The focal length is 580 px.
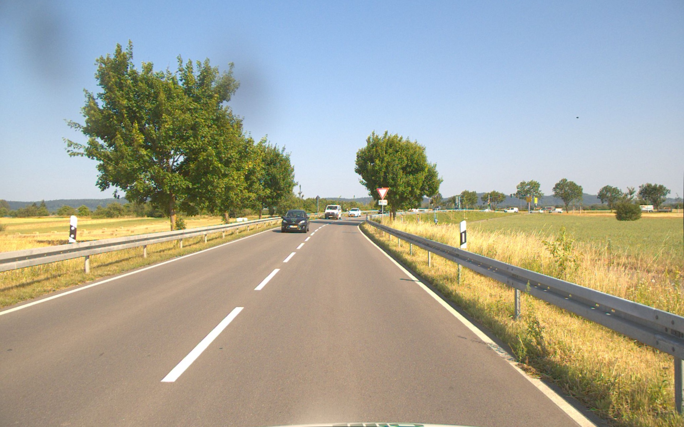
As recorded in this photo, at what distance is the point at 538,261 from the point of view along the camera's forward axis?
1227cm

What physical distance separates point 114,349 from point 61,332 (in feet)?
4.25

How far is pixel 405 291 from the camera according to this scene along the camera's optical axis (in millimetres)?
10981

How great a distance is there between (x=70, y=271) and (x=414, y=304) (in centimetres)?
913

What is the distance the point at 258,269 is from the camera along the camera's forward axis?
47.9 feet

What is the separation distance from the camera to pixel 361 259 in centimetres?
1803

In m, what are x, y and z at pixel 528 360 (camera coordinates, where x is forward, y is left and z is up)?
(5.86, -1.84, -1.47)

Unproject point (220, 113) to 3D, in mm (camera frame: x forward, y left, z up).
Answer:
(31479, 6963, 5036)

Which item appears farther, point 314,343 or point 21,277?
point 21,277

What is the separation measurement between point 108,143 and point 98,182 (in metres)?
2.88

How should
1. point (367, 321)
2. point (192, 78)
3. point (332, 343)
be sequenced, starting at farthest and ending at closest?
point (192, 78), point (367, 321), point (332, 343)

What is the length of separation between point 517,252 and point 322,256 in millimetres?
6655

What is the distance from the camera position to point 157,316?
8091mm

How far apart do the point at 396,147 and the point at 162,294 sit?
157ft

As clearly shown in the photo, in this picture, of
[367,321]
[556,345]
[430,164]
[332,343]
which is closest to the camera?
[556,345]

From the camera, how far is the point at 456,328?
7621 mm

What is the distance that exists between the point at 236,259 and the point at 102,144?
15.8 m

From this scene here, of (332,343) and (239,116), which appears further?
(239,116)

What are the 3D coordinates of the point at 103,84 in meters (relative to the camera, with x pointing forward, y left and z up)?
(29.94, 12.70, 6.25)

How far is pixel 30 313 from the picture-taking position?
8.32 meters

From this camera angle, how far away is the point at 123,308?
8.75 m

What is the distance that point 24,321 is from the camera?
7.72 metres

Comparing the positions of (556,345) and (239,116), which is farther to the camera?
(239,116)
